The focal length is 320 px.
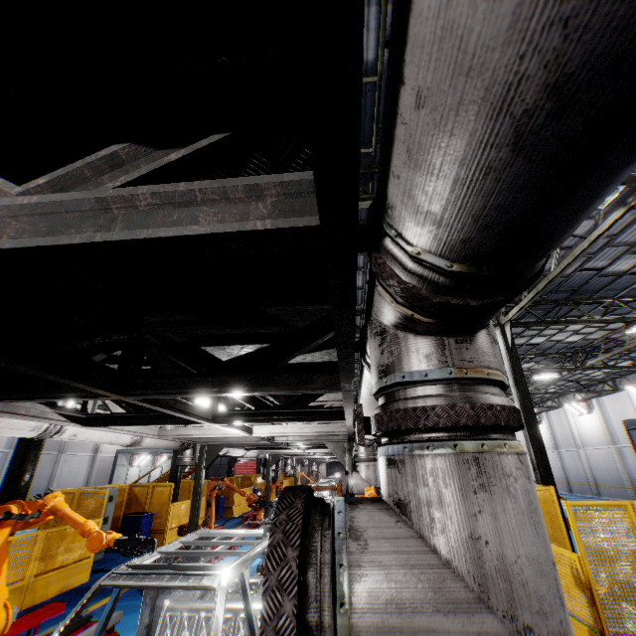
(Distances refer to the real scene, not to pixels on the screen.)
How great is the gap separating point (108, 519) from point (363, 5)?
15406mm

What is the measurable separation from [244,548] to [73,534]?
243 inches

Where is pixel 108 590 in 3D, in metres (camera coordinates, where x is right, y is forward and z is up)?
(-5.36, 8.15, -6.99)

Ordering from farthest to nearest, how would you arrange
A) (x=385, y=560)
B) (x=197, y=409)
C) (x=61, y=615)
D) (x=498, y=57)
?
(x=61, y=615)
(x=197, y=409)
(x=385, y=560)
(x=498, y=57)

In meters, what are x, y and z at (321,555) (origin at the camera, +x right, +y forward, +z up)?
(0.01, 0.91, -0.68)

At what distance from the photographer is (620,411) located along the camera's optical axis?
25547mm

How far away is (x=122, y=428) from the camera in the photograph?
5.62m

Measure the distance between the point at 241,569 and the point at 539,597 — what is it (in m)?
3.76

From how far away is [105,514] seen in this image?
11.3 metres

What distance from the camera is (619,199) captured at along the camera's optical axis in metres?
8.47

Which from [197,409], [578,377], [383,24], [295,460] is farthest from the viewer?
[578,377]

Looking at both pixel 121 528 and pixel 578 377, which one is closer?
pixel 121 528

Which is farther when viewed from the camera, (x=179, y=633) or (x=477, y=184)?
(x=179, y=633)

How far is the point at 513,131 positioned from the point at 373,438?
534 cm

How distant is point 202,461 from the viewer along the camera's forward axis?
833 cm

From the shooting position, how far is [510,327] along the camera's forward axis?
12633 mm

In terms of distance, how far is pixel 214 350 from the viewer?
4109mm

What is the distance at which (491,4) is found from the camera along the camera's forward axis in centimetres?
36

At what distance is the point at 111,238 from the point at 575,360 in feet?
83.0

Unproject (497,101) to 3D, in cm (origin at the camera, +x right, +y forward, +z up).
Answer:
(24, 43, 29)

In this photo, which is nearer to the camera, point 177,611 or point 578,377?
point 177,611

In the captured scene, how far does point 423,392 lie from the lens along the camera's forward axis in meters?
1.07

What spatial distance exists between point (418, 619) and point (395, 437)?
1.49 feet
